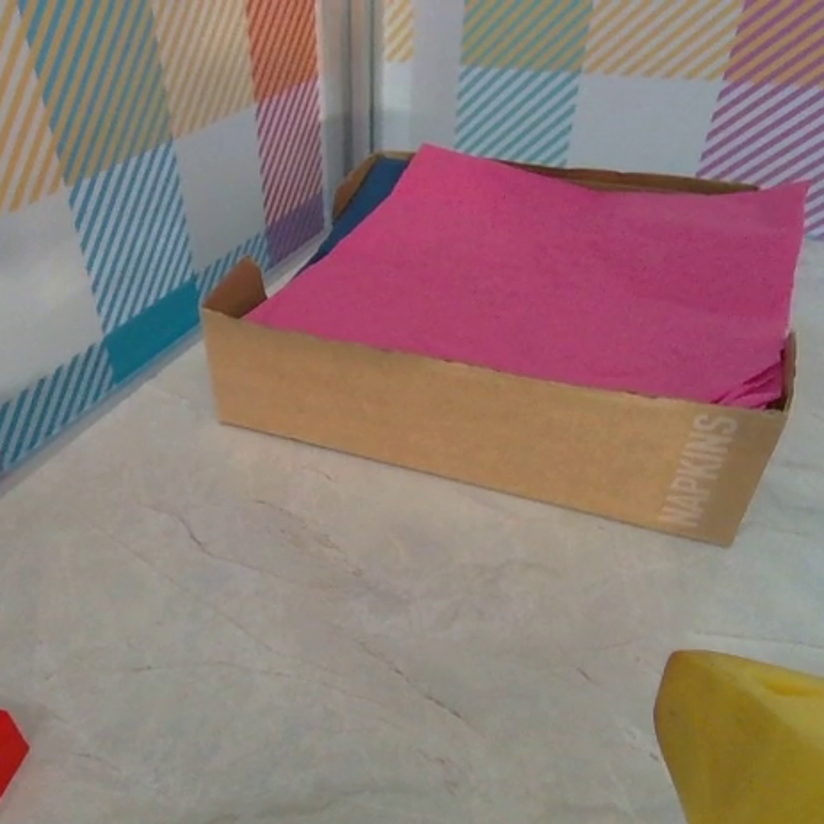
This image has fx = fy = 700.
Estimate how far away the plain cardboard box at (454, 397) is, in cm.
24.6
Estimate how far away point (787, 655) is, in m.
0.206
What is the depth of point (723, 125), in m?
0.453
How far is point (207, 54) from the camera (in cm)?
41.5
